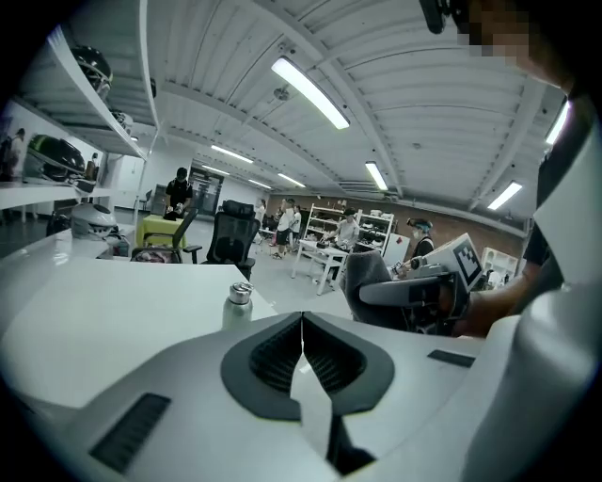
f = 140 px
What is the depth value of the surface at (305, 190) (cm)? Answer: It's roughly 537.3 cm from the lens.
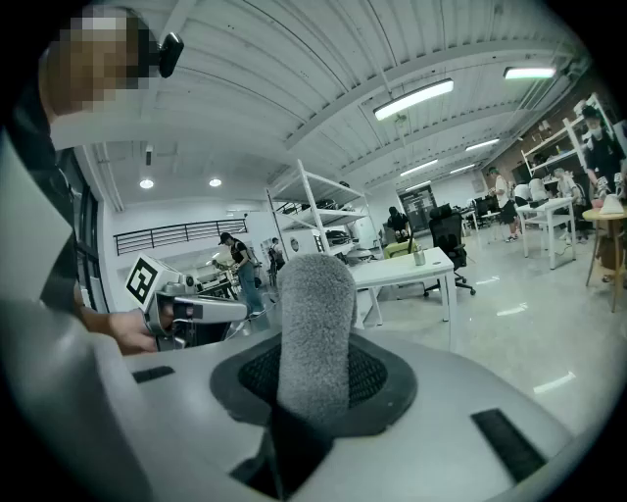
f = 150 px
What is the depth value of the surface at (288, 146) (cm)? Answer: It's roughly 203.5 cm from the lens.
